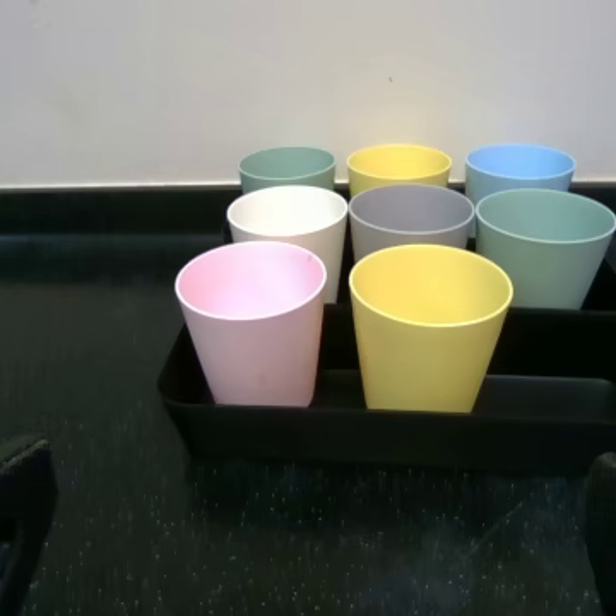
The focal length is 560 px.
Please work out how wide the yellow cup near <432, 293> is. Report lengths in mm. A gripper closing on the yellow cup near <432, 293> needs an opening of about 62 mm.
Does the pink cup near <250, 284> fit in 89 mm of space side to side? Yes or no? Yes
